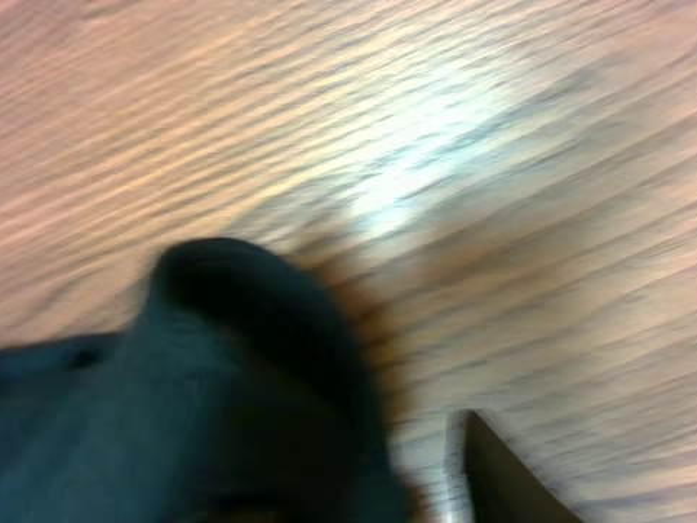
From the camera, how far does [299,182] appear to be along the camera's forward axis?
0.158 metres

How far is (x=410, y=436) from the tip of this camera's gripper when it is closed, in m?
0.067

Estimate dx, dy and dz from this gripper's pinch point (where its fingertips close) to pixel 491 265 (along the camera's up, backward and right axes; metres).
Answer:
(0.033, -0.051, 0.037)

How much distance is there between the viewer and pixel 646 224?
0.439 feet

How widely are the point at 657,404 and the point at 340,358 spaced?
0.325 ft

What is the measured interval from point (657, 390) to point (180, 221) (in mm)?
166

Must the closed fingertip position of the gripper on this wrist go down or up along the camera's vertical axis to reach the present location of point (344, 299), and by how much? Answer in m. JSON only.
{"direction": "up", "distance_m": 0.022}

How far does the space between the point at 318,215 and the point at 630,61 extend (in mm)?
106

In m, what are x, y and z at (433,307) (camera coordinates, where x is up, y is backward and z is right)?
(-0.015, -0.151, 0.028)

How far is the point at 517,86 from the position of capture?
0.459 ft

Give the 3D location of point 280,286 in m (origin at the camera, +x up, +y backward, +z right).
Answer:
(-0.008, -0.149, -0.021)

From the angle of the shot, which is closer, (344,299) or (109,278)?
(344,299)

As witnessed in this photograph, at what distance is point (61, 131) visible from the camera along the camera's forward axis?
17.8 centimetres

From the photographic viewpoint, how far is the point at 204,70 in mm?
164

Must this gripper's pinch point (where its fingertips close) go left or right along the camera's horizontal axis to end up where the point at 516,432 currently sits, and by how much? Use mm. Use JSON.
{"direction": "right", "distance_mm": 46}

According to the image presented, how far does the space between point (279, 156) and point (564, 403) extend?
0.122 metres

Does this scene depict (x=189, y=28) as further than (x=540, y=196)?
Yes

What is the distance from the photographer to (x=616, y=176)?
0.135m

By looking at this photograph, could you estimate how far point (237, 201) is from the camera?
164 millimetres

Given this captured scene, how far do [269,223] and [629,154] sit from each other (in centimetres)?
11.6

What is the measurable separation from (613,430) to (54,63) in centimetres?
22.8

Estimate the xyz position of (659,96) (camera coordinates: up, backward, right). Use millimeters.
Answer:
(49, -130, 92)

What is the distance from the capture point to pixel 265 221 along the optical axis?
163 millimetres

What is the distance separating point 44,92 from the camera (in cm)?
17.9

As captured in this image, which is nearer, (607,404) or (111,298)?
(607,404)
